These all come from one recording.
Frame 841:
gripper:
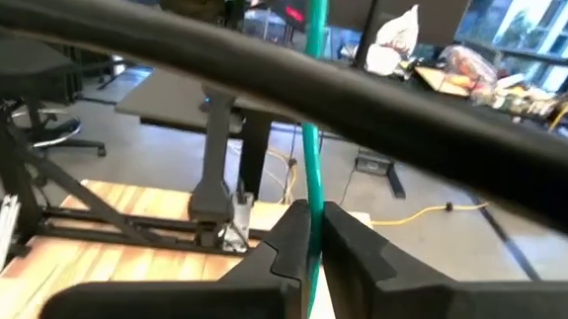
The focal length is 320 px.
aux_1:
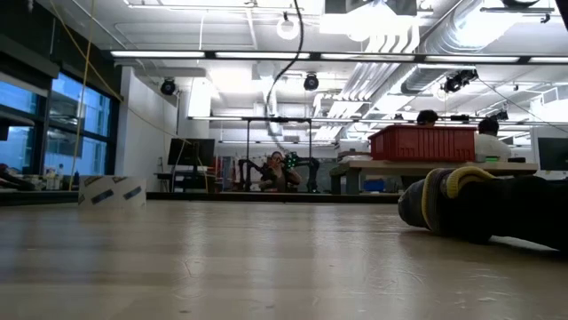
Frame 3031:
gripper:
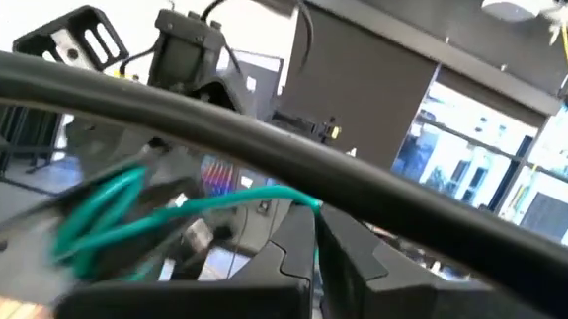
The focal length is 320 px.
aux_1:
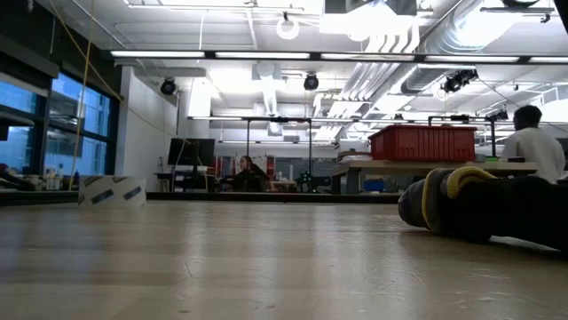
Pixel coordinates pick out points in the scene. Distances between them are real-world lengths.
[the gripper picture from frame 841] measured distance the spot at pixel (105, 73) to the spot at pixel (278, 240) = 357.3 centimetres
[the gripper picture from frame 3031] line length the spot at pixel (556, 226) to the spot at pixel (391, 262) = 535.1 centimetres
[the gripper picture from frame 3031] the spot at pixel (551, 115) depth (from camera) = 363.8 centimetres
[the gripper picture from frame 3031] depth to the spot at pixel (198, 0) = 328.2 centimetres
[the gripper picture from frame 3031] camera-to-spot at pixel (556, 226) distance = 403.6 centimetres
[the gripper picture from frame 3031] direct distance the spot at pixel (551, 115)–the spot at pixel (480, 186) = 112.3 centimetres
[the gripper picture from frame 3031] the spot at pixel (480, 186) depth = 388.1 centimetres
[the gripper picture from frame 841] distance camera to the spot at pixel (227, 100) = 57.3 centimetres
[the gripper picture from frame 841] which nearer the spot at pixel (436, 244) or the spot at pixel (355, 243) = the spot at pixel (355, 243)
